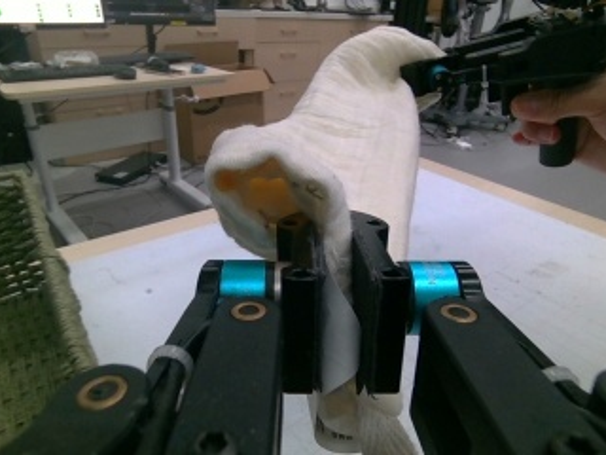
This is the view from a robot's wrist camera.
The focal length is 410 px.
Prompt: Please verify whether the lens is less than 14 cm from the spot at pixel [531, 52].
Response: no

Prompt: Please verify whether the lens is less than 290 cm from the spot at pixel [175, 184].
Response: yes

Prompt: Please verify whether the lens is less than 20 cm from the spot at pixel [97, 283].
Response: no

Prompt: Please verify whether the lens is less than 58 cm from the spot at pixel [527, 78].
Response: yes

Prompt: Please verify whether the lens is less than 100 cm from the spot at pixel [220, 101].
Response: no

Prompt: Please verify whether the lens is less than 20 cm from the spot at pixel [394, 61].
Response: no

